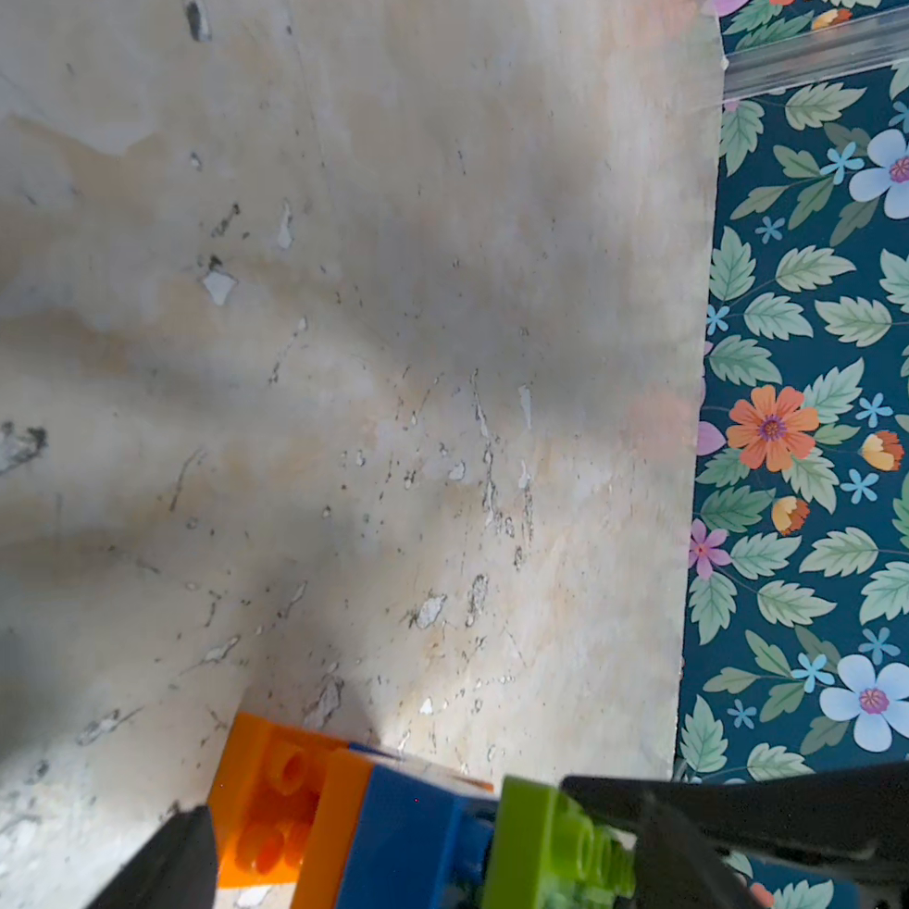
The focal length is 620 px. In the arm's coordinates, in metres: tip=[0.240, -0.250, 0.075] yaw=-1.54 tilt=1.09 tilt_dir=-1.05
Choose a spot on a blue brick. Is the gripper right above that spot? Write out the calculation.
Blue brick: pixel (413, 880)
Going straight down, the gripper lands at: (172, 747)
Gap right in the image ≈ 0.009 m
Gap up in the image ≈ -0.014 m
Image right, in the arm's axes = (cos(yaw), sin(yaw)) = (cos(-1.54), sin(-1.54)) = (0.031, -1.000)
Image up, in the arm's axes = (-sin(yaw), cos(yaw)) = (1.000, 0.031)
Move = gap right * image right + gap up * image up = 0.009 * (0.031, -1.000) + (-0.014) * (1.000, 0.031) = (-0.014, -0.009) m
Target = tip + move = (0.240, -0.250) + (-0.014, -0.009) = (0.226, -0.259) m
Length of the move = sqrt((-0.014)^2 + (-0.009)^2) = 0.017 m
Lined up (within 0.02 m)? 0.017 < 0.02, so yes
